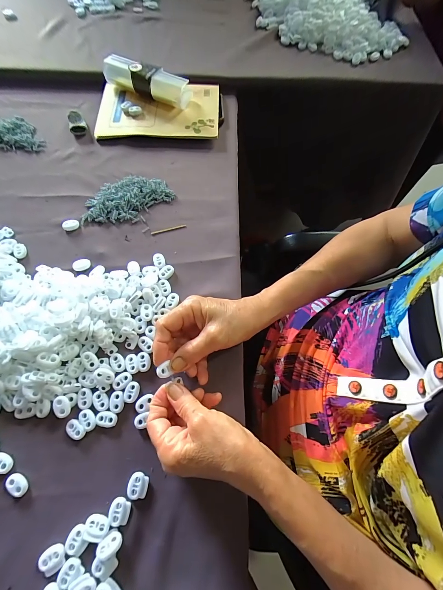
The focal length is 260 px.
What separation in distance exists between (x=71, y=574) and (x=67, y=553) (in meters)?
0.02

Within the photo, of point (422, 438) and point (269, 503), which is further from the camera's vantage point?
point (269, 503)

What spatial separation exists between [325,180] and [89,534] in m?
0.81

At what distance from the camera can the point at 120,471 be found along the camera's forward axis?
0.868ft

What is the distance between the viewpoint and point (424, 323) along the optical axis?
19.0 centimetres

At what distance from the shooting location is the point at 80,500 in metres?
0.26

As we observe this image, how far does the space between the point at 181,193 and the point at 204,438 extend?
13.26 inches

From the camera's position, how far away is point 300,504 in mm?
201

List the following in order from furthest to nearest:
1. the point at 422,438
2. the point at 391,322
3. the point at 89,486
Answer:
the point at 89,486 > the point at 391,322 > the point at 422,438

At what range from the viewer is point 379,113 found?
1.821 ft

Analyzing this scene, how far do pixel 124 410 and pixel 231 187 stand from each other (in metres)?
0.34

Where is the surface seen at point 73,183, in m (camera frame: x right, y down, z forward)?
(-0.231, -0.175, 0.407)

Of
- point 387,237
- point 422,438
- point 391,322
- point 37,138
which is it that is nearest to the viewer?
point 422,438

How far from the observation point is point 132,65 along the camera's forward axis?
45.2 centimetres

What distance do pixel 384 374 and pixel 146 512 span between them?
0.26m

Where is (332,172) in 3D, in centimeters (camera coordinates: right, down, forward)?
(28.9, -32.0, 68.2)

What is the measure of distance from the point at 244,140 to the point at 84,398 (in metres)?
0.58

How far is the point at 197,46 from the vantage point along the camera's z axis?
58.3cm

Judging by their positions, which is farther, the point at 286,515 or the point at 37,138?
the point at 37,138

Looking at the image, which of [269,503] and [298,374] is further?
[298,374]

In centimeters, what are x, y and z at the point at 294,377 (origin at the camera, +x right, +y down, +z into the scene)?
(8.0, 9.1, 28.7)

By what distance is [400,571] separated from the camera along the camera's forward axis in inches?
7.87

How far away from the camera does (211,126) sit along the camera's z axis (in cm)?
44.6
